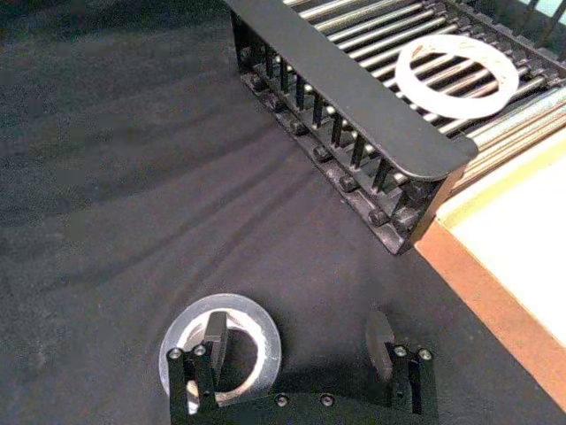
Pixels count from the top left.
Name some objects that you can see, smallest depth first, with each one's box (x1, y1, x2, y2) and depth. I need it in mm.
brown cardboard box: [417, 221, 566, 411], 170 mm
white ring: [159, 294, 281, 413], 179 mm
black roller conveyor: [225, 0, 566, 254], 183 mm
white ring: [395, 35, 519, 119], 278 mm

